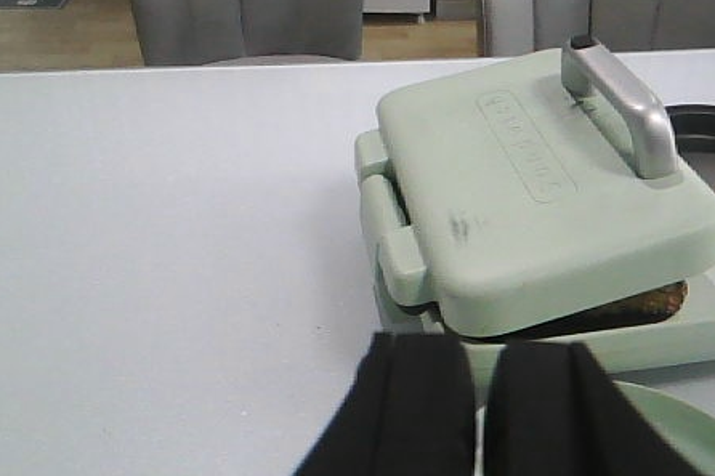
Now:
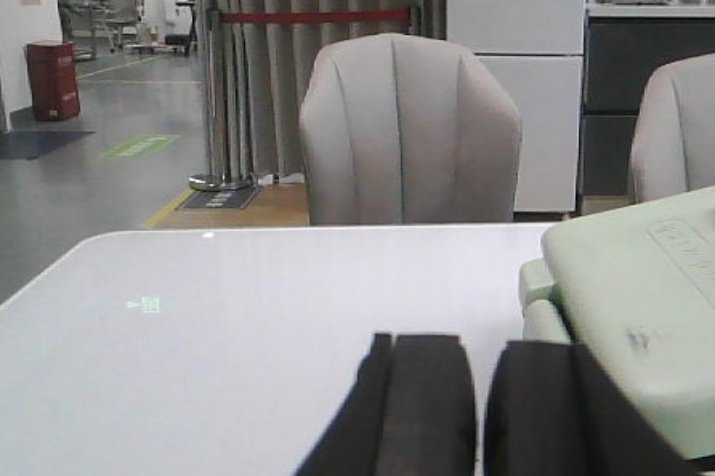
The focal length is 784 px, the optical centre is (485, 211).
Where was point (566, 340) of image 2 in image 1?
[401, 220]
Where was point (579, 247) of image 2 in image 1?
[413, 120]
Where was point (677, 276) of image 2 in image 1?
[500, 157]
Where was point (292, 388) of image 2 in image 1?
[131, 262]
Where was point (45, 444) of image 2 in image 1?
out of view
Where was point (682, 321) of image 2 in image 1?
[500, 207]
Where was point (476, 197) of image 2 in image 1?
[322, 11]
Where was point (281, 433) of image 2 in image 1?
[123, 312]
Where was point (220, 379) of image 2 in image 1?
[52, 255]
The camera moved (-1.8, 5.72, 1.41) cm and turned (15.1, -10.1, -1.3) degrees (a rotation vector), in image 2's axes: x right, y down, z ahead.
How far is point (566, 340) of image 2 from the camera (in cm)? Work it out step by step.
Same point in image 1: (401, 220)
Lens distortion: small
Without the rotation = (401, 220) rotated by (-15.1, 10.1, 1.3) degrees = (537, 432)
Parallax in y = 432 - 340 = 92 px
Pixels from centre = 432 - 211 = 221 px
Depth = (focal length * move down - pixels from centre * move ahead) / parallax = (784 * 5.72 - 221 * 1.41) / 92 = (4484.48 - 311.61) / 92 = 4172.87 / 92 = 45.4 cm
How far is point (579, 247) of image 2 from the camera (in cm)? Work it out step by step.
Same point in image 1: (413, 120)
Lens distortion: small
Without the rotation = (413, 120) rotated by (-15.1, 10.1, 1.3) degrees = (552, 328)
Parallax in y = 328 - 247 = 81 px
Pixels from centre = 328 - 211 = 117 px
Depth = (focal length * move down - pixels from centre * move ahead) / parallax = (784 * 5.72 - 117 * 1.41) / 81 = (4484.48 - 164.97) / 81 = 4319.51 / 81 = 53.3 cm
